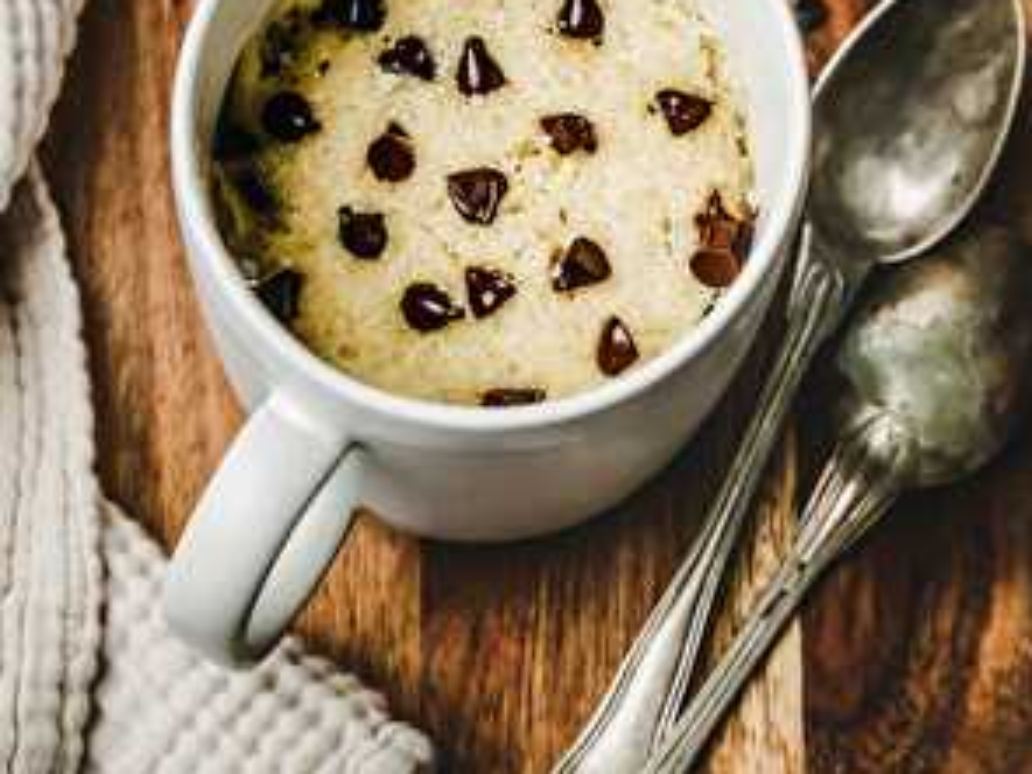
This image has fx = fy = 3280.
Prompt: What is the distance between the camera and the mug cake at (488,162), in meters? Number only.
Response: 0.464

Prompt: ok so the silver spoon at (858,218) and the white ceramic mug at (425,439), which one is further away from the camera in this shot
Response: silver spoon

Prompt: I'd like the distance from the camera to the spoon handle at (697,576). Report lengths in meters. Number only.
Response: 0.493

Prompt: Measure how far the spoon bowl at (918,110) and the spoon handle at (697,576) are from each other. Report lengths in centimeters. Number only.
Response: 8.1

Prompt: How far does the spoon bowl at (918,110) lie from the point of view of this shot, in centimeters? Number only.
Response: 51.4

